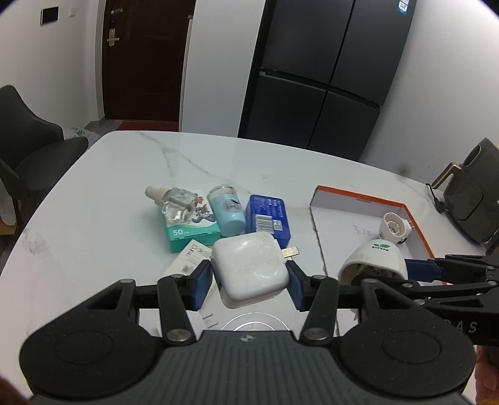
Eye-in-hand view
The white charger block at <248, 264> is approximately 4.1 cm in width.
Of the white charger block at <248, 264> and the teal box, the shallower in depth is the white charger block.
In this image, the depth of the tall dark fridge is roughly 103.0 cm.
